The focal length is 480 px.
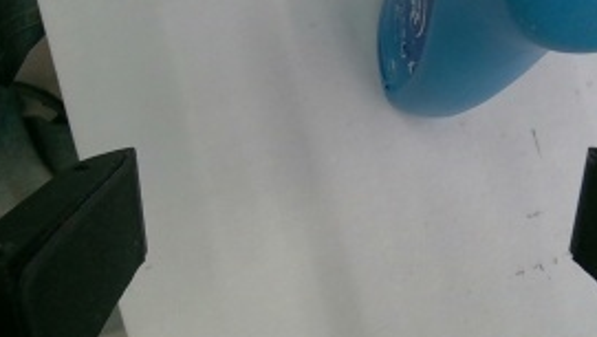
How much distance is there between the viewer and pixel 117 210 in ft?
0.28

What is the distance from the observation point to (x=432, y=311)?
0.26m

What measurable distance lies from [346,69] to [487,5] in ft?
0.43

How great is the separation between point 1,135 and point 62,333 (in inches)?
15.00

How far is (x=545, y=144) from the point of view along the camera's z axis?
0.26m

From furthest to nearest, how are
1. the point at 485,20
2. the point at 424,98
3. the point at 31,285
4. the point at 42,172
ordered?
the point at 42,172, the point at 424,98, the point at 485,20, the point at 31,285

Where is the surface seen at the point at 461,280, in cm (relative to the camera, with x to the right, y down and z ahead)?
(8.8, 6.0, 25.8)

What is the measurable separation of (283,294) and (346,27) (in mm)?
148

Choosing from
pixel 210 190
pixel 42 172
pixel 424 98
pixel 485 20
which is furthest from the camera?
pixel 42 172

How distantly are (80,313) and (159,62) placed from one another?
0.671 feet

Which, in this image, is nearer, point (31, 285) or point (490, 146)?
point (31, 285)

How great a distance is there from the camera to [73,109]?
0.26 meters

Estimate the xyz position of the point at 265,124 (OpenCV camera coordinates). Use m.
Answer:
(-0.018, -0.024, 0.259)

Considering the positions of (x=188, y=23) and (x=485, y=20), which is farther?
(x=188, y=23)

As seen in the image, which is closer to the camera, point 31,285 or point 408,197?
point 31,285

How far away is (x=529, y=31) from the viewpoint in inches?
4.58

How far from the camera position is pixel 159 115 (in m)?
0.26

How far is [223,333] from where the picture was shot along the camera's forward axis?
10.10 inches

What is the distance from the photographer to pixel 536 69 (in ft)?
0.85

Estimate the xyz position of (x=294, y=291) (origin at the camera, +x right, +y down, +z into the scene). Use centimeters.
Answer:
(-0.2, 6.5, 25.7)

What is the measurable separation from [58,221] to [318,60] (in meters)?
0.21

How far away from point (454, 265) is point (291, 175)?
100 millimetres

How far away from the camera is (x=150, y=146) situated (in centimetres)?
25.8
